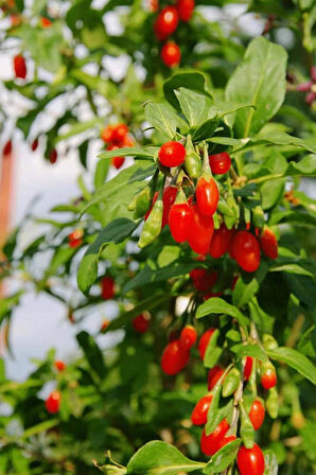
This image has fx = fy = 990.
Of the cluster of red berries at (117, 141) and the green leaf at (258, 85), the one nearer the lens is the green leaf.
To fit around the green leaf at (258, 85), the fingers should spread 2.1 centimetres.
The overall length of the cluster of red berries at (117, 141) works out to 2.2 centimetres.
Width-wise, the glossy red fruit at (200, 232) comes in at 0.8 centimetres.
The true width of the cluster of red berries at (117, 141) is 1.4 centimetres.
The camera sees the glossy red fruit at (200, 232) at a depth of 30.1 centimetres.
